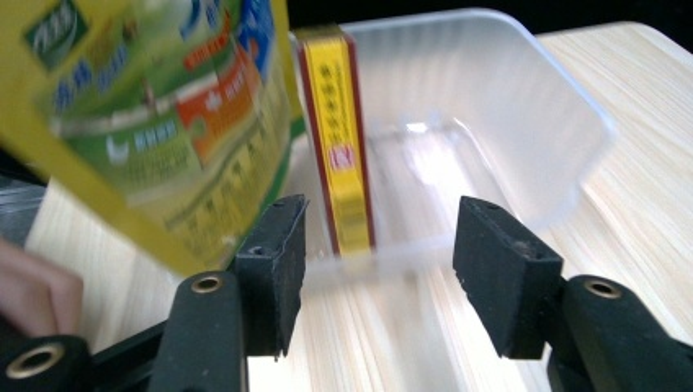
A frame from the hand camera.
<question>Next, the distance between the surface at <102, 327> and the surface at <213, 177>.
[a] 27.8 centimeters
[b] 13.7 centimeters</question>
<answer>b</answer>
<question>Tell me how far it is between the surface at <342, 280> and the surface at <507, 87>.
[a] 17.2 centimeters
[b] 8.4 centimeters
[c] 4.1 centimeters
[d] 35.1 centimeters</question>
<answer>a</answer>
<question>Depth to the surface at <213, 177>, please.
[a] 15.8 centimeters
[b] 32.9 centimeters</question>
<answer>a</answer>
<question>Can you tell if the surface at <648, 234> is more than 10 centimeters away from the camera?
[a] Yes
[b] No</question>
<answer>a</answer>
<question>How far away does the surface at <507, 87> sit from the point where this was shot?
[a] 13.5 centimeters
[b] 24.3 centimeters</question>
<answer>b</answer>
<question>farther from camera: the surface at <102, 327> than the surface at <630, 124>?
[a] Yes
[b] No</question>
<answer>b</answer>
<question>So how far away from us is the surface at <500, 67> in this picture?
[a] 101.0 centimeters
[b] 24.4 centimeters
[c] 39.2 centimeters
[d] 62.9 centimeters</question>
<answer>b</answer>
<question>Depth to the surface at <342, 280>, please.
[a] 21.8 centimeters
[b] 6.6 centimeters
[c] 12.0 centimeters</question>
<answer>a</answer>
